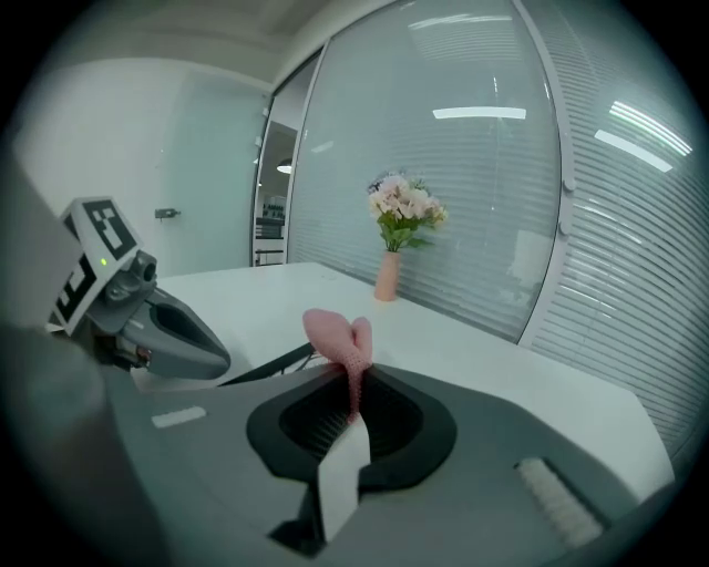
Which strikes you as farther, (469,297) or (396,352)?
(469,297)

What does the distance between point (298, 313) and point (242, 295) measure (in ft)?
0.507

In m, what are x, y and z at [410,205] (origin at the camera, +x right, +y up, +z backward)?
(0.099, 0.139, -0.286)

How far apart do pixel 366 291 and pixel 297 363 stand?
31.1 cm

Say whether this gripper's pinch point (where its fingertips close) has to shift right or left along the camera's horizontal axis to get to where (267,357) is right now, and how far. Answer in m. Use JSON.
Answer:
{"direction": "left", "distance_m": 0.112}

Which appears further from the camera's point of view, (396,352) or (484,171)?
(484,171)

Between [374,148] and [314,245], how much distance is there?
0.472m

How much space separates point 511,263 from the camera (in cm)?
29.2

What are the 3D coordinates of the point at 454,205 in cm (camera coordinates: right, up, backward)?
(24.2, 18.6, -35.8)

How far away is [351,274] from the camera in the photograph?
0.620 meters

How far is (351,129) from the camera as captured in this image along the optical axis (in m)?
0.519

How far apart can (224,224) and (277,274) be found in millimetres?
1365

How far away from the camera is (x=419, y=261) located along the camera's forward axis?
1.455 ft

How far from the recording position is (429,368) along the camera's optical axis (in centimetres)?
21.7

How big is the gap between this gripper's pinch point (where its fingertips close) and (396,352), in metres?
0.165

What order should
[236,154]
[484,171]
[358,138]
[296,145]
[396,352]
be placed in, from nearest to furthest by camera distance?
[396,352]
[484,171]
[358,138]
[296,145]
[236,154]

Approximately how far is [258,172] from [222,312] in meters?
1.722

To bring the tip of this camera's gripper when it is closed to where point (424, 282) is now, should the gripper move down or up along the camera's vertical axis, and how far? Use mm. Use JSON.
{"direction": "up", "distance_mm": 46}

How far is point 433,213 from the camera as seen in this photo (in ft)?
1.048

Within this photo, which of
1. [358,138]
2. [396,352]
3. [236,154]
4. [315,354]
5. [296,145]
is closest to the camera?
[315,354]

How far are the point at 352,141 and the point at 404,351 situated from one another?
2.315 ft

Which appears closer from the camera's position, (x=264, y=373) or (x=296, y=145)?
(x=264, y=373)

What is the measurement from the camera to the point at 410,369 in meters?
0.212

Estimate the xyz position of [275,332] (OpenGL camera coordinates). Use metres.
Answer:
(-0.130, -0.084, -0.246)

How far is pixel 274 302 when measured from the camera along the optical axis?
0.334 m

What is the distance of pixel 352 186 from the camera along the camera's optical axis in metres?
0.560

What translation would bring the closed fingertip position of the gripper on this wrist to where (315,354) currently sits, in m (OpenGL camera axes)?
(-0.047, -0.043, -0.095)
